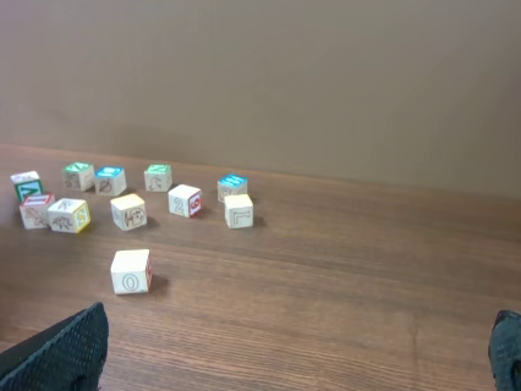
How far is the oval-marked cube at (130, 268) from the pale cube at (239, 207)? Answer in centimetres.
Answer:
15.3 centimetres.
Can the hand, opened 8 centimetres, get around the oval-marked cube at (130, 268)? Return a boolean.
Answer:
True
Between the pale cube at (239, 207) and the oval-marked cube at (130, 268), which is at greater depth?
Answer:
The pale cube.
